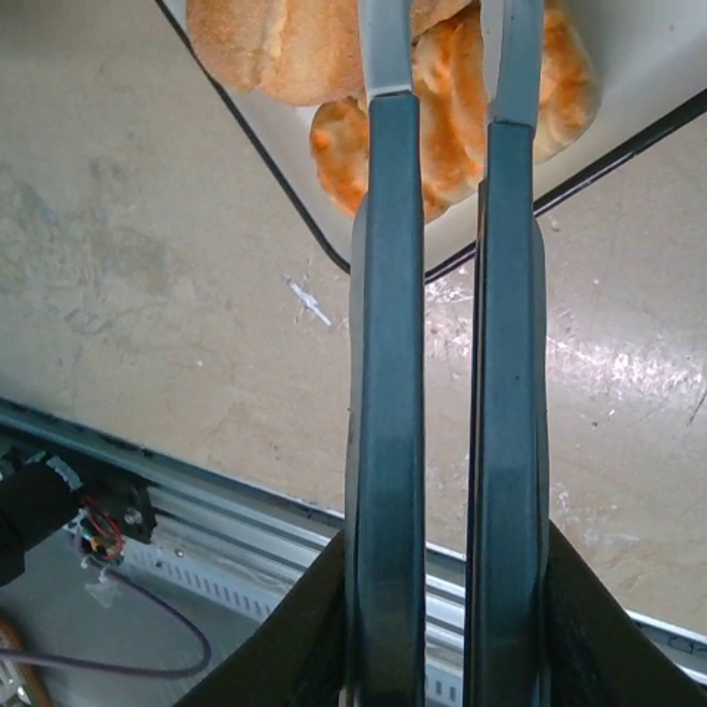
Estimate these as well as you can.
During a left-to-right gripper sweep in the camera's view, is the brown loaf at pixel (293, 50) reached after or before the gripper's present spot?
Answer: Before
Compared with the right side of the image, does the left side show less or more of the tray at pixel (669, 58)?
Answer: Less
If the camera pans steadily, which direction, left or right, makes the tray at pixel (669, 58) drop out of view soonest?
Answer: Left
